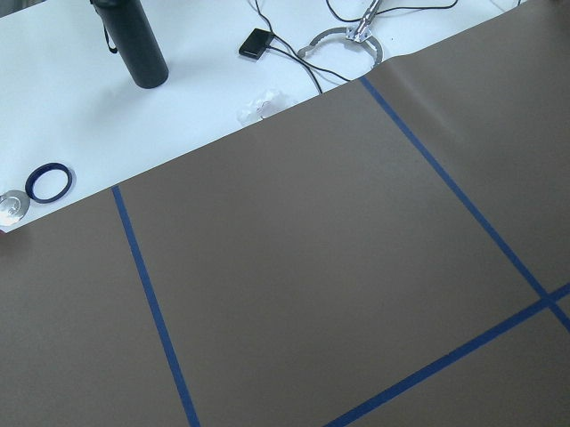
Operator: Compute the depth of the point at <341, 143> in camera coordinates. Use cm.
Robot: About 58.9cm
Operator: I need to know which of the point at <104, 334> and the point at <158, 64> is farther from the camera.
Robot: The point at <158, 64>
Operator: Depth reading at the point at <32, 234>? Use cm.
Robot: About 56.3cm
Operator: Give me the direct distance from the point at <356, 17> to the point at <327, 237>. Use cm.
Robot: About 56.0cm
